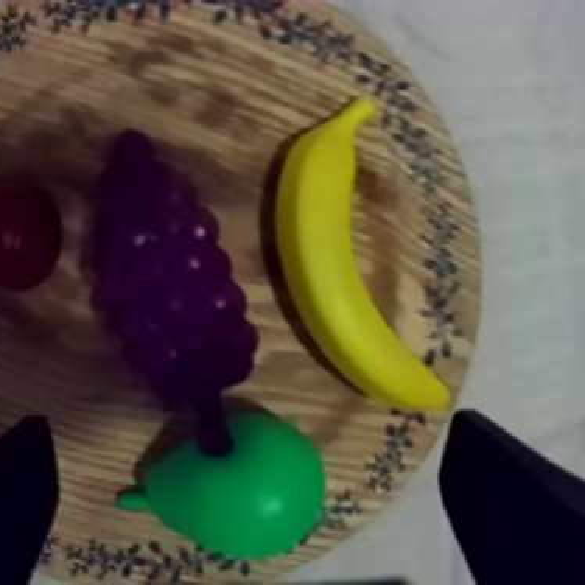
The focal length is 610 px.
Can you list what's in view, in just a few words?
Toy banana, purple grapes, green pear, dark red round fruit, round wood-patterned plate, gripper fingers, pale cloth
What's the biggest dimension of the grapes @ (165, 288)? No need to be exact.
It's about 137 mm long.
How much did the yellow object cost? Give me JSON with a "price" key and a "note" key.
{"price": null, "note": "The photo doesn't show what it cost, so I can't tell."}
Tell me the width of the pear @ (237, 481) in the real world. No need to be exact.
I'd say 71 mm.
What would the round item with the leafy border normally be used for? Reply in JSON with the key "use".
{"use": "holding or serving food"}
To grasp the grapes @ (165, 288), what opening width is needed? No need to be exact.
About 56 mm across.
